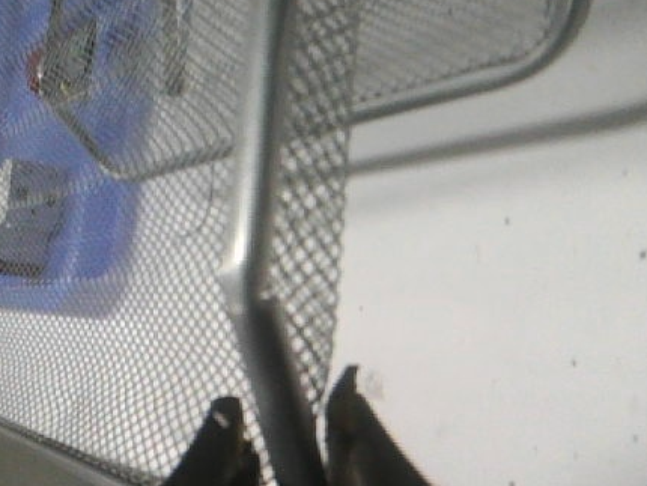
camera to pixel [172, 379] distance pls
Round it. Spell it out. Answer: Twenty-six centimetres.
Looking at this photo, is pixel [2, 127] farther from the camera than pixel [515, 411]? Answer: Yes.
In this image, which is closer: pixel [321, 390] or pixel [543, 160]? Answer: Pixel [321, 390].
